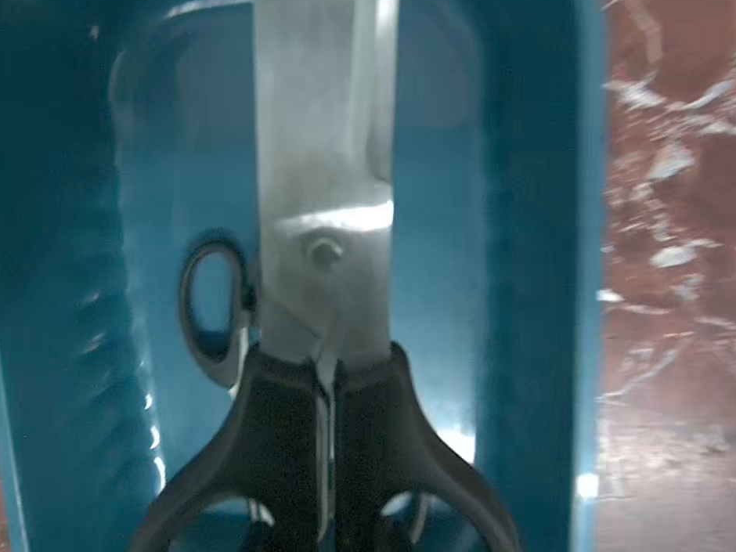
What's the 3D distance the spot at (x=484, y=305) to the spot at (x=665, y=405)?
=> ~3.1 inches
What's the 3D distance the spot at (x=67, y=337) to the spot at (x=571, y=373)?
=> ~6.1 inches
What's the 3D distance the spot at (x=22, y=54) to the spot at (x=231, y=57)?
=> ~2.6 inches
